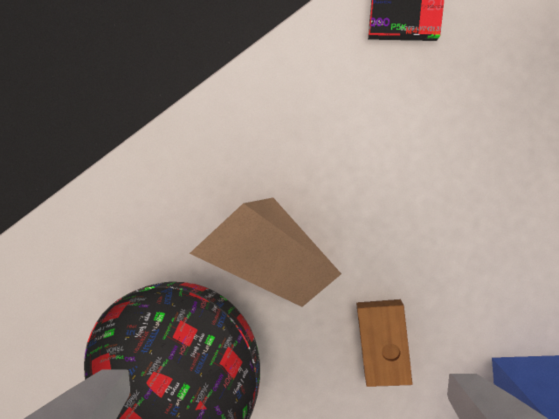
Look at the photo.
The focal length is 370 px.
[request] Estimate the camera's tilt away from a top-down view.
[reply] ~9 degrees.
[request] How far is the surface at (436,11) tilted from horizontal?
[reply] ~0 degrees.
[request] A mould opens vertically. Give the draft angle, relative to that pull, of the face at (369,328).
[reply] ~90 degrees.
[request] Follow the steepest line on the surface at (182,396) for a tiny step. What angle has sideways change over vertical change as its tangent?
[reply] ~47 degrees.
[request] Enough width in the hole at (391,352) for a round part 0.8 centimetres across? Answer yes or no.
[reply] Yes.
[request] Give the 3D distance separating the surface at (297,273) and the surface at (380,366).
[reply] ~11.1 centimetres.
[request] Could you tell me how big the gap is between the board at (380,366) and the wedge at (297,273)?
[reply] ~2.8 centimetres.
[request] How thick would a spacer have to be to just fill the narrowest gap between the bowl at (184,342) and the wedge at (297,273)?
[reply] ~2.8 centimetres.
